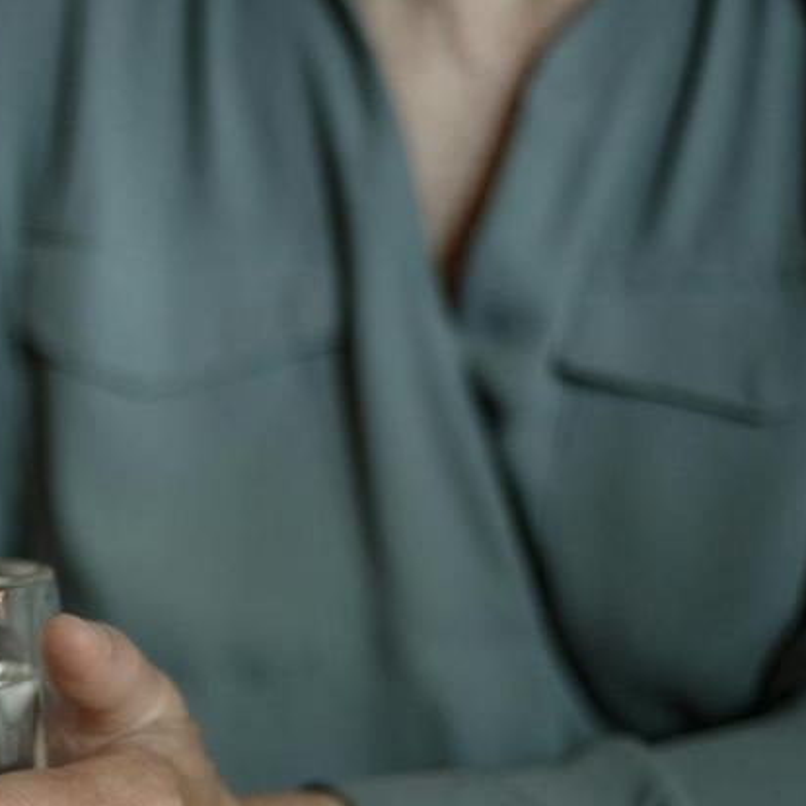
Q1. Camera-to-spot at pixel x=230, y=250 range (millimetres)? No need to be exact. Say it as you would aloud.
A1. Nine hundred seventy-eight millimetres.

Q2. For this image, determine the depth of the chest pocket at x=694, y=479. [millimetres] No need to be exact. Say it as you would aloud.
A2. Nine hundred twenty millimetres.

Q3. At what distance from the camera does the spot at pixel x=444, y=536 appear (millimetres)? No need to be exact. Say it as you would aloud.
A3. Nine hundred forty-three millimetres.

